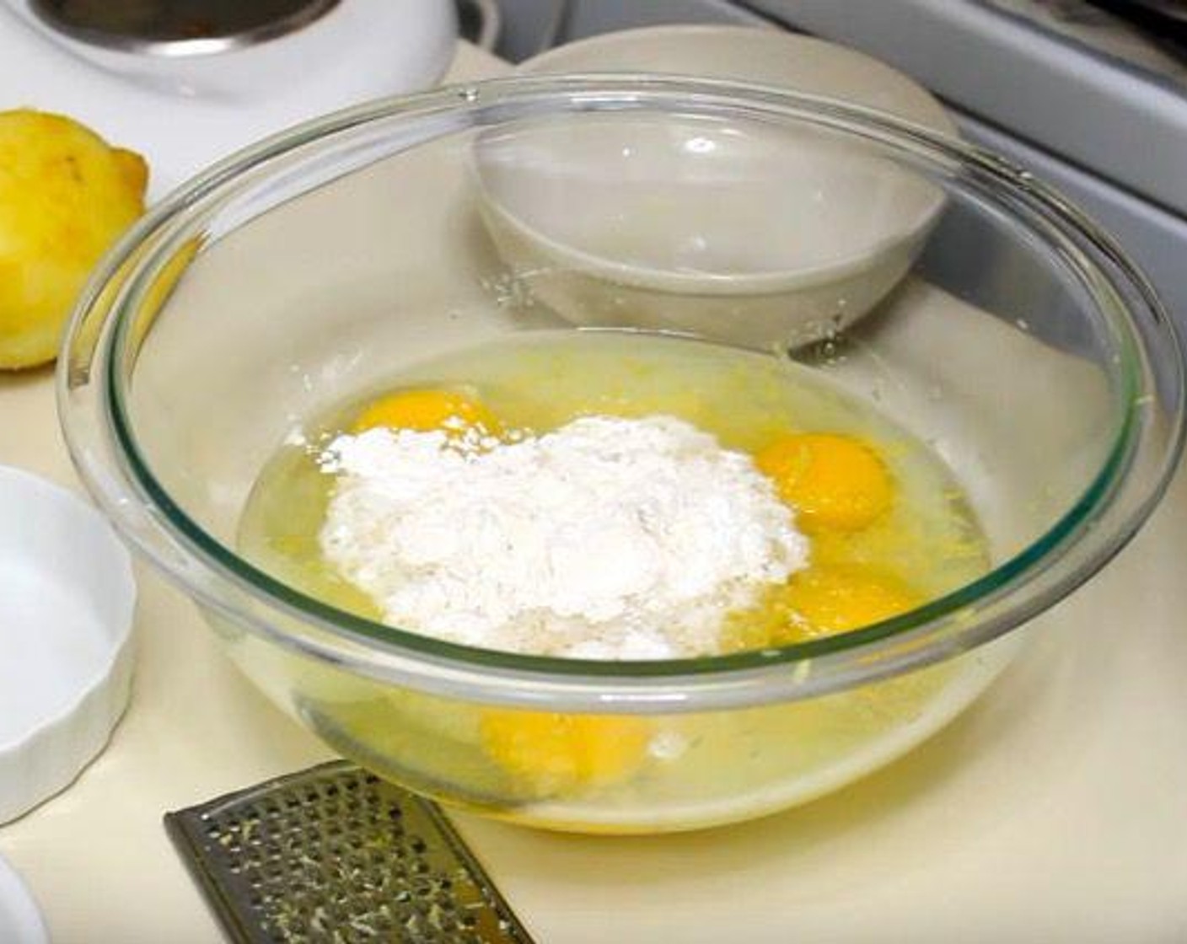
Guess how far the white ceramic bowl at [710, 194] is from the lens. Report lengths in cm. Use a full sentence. Seen from the camera, the white ceramic bowl at [710, 194] lies at a depth of 73.8 cm.
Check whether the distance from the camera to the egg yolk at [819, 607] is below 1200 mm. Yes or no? yes
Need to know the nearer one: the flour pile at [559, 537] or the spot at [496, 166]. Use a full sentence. Looking at the flour pile at [559, 537] and the spot at [496, 166], the camera sits closer to the flour pile at [559, 537].
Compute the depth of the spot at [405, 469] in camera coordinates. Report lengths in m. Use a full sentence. The camera sees the spot at [405, 469] at a depth of 0.654 m.
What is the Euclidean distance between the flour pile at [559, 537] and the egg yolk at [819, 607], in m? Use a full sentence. distance from the flour pile at [559, 537] to the egg yolk at [819, 607] is roughly 0.057 m
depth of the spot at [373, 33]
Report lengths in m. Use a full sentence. The depth of the spot at [373, 33] is 0.837 m.
